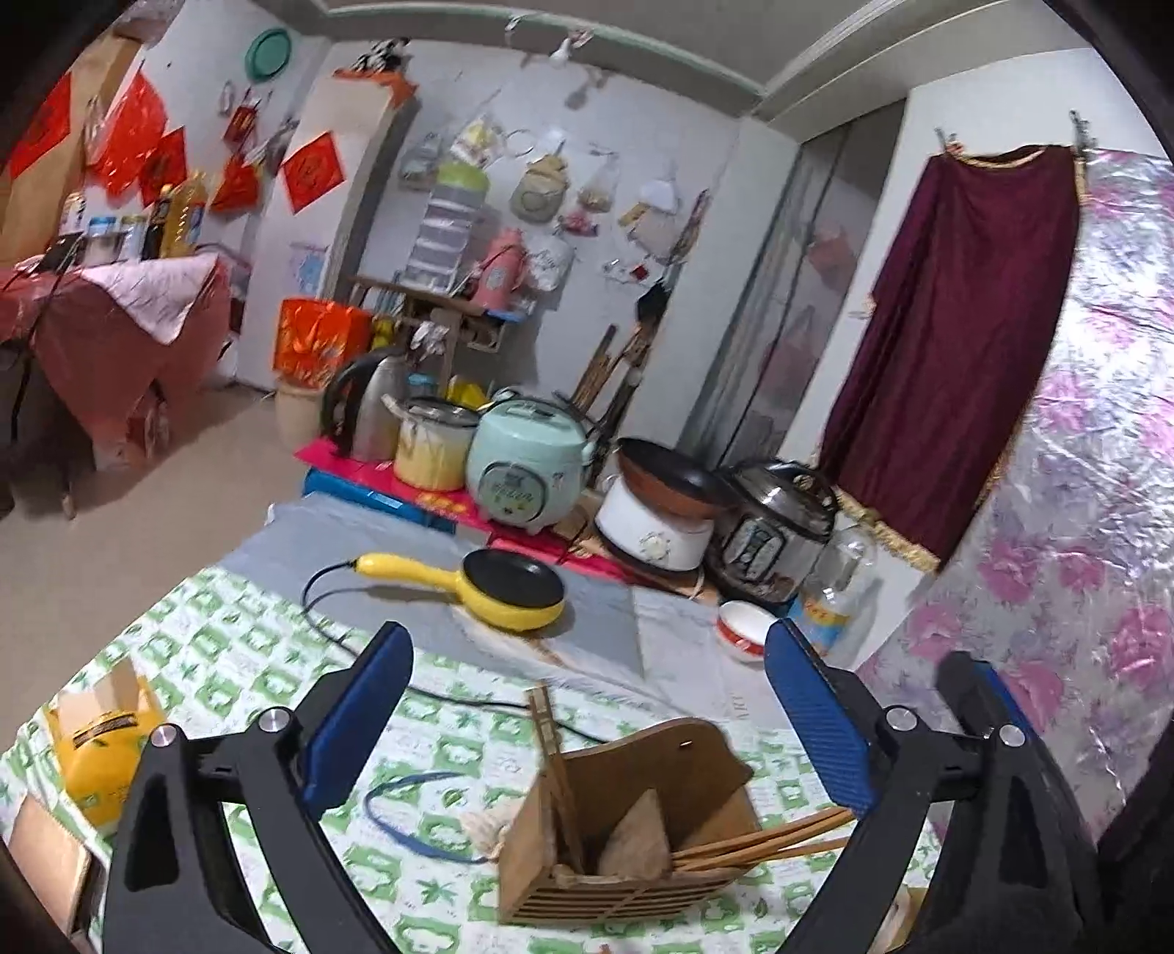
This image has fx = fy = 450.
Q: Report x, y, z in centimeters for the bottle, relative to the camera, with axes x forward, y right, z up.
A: (70.1, 43.7, -15.4)
